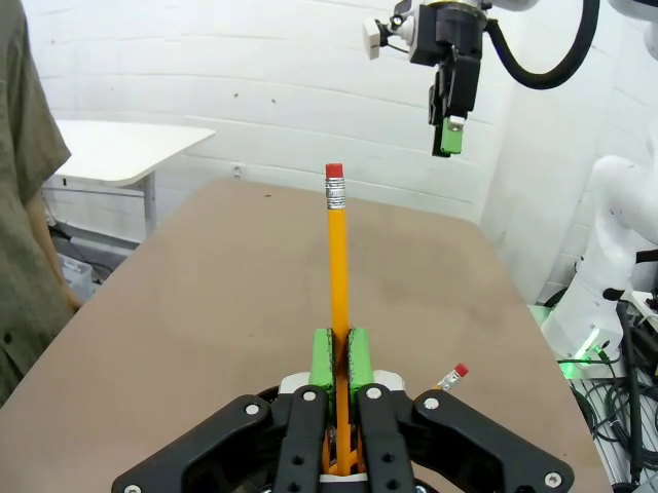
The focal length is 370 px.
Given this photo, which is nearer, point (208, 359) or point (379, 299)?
point (208, 359)

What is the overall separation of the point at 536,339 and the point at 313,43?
136.1 cm

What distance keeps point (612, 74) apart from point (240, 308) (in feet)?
6.39

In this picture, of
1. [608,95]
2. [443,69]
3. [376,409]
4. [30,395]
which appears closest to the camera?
[376,409]

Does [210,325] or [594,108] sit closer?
[210,325]

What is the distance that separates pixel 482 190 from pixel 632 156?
38.53 inches

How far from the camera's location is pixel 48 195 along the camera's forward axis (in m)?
1.76

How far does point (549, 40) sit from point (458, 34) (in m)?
1.40

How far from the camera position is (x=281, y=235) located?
578 millimetres

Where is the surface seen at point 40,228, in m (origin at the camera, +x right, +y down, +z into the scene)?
(-0.483, -0.039, 0.492)

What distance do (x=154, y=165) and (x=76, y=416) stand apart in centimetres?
66.1

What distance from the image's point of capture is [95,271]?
61.34 inches

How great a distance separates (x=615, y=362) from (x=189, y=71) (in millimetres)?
1755

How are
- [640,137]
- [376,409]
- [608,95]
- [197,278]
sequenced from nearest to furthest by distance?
[376,409], [197,278], [608,95], [640,137]

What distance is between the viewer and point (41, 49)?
1302 millimetres

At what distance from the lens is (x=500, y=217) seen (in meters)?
1.66

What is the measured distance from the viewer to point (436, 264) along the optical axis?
0.58 meters

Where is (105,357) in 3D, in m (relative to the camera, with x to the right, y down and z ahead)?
(-0.219, 0.104, 0.309)

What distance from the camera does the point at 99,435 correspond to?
237mm

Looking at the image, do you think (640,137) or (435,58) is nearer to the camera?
(435,58)

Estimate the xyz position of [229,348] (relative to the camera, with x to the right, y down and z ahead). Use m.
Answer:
(-0.100, 0.098, 0.359)

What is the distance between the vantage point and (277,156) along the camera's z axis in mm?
1582

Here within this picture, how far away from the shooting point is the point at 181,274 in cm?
44.6
